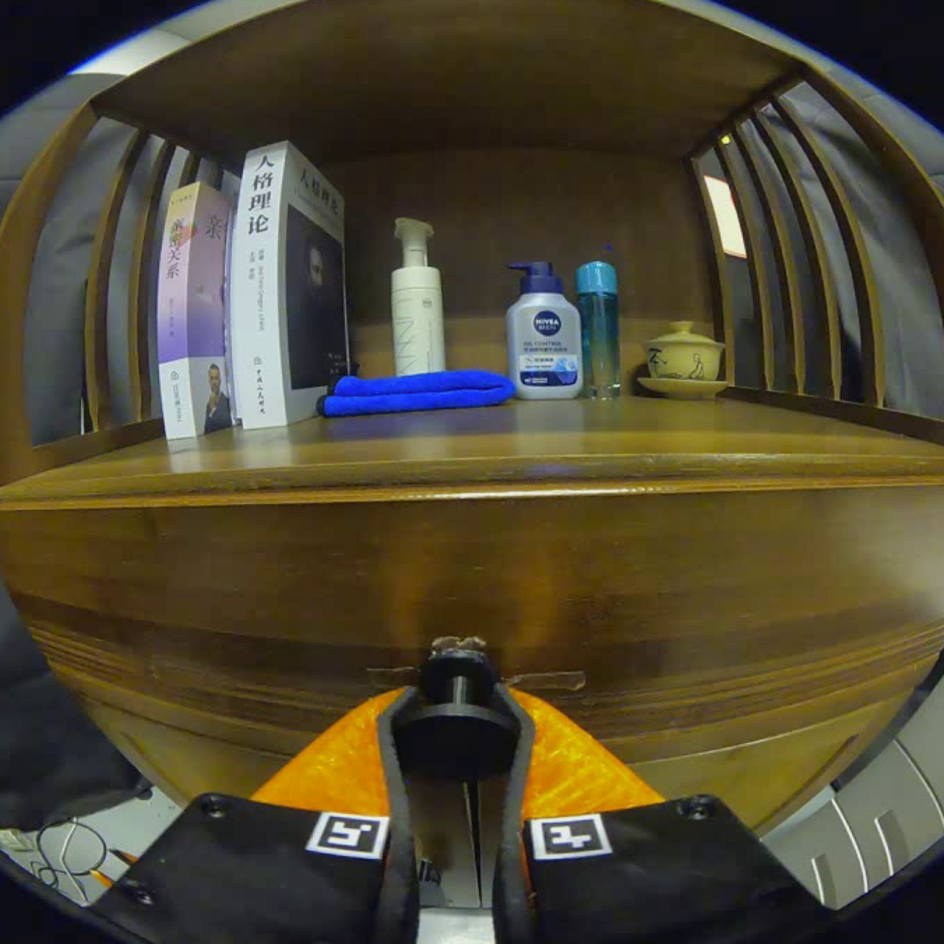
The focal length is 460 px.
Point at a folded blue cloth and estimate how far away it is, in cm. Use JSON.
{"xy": [418, 391], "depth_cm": 30.9}
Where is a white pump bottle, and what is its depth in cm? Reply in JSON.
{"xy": [418, 302], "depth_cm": 33.7}
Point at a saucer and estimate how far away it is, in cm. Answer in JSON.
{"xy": [683, 390], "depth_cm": 35.6}
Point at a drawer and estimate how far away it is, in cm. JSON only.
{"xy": [680, 622], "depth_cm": 13.5}
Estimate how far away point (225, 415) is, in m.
0.310
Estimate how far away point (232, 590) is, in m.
0.146
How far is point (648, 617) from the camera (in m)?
0.135
